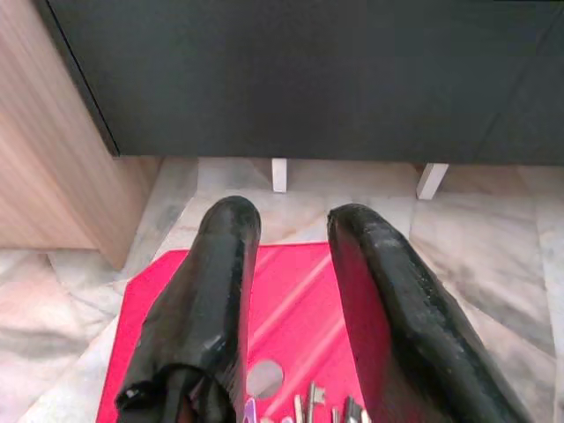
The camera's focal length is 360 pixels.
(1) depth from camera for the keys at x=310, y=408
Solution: 28.0 centimeters
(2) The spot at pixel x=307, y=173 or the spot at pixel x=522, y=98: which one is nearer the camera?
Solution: the spot at pixel x=522, y=98
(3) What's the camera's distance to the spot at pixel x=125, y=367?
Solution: 30.3 centimeters
